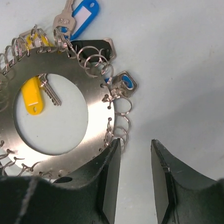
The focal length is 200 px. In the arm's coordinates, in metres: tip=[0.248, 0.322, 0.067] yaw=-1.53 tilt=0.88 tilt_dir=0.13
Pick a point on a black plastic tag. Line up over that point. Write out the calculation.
Black plastic tag: pixel (88, 44)
Spot straight below the gripper: (141, 136)
Offset right in the image ≈ -0.052 m
Offset up in the image ≈ 0.093 m
Image right, in the arm's axes = (cos(yaw), sin(yaw)) = (cos(-1.53), sin(-1.53)) = (0.041, -0.999)
Image up, in the arm's axes = (-sin(yaw), cos(yaw)) = (0.999, 0.041)
Move = offset right × image right + offset up × image up = -0.052 × (0.041, -0.999) + 0.093 × (0.999, 0.041) = (0.091, 0.056) m
New position = tip + move = (0.248, 0.322) + (0.091, 0.056) = (0.339, 0.378) m
Length of the move = √(0.091² + 0.056²) = 0.107 m
Lined up to begin with (within 0.02 m)? 0.107 ≥ 0.02, so no
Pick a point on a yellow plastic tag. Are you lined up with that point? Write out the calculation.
Yellow plastic tag: pixel (32, 97)
Spot straight below the gripper: (141, 136)
Offset right in the image ≈ -0.115 m
Offset up in the image ≈ 0.042 m
Image right, in the arm's axes = (cos(yaw), sin(yaw)) = (cos(-1.53), sin(-1.53)) = (0.041, -0.999)
Image up, in the arm's axes = (-sin(yaw), cos(yaw)) = (0.999, 0.041)
Move = offset right × image right + offset up × image up = -0.115 × (0.041, -0.999) + 0.042 × (0.999, 0.041) = (0.037, 0.117) m
New position = tip + move = (0.248, 0.322) + (0.037, 0.117) = (0.285, 0.439) m
Length of the move = √(0.037² + 0.117²) = 0.123 m
Lined up (within 0.02 m)? 0.123 ≥ 0.02, so no
